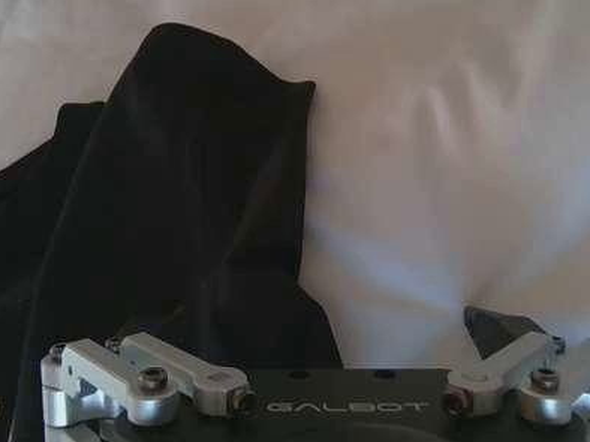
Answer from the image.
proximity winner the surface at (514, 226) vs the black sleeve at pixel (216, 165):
the surface at (514, 226)
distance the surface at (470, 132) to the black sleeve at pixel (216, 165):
12 cm
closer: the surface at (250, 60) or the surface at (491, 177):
the surface at (491, 177)
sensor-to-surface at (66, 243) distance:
28 cm
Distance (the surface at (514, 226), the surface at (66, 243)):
20 cm
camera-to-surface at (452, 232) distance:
21 cm
